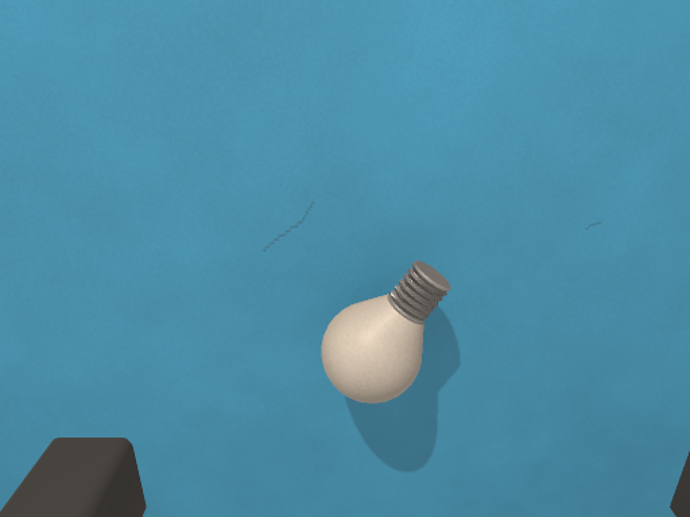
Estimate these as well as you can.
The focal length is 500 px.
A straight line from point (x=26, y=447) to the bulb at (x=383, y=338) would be 13 centimeters long.
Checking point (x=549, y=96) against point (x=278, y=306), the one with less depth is point (x=549, y=96).
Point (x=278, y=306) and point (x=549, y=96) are 9 centimeters apart.
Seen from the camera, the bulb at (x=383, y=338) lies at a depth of 12 centimeters.
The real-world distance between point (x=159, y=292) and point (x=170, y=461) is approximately 7 centimeters.
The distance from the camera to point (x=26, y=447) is 16 centimeters.
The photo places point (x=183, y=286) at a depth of 14 centimeters.
